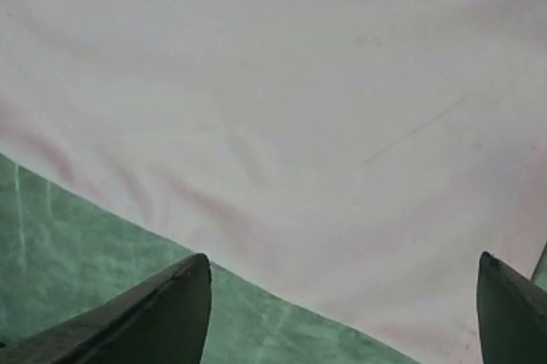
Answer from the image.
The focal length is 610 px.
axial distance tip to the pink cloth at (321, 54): 11.6 centimeters
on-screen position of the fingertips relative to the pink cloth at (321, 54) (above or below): below
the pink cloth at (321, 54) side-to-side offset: 1.2 centimeters left
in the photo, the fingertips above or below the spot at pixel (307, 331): above
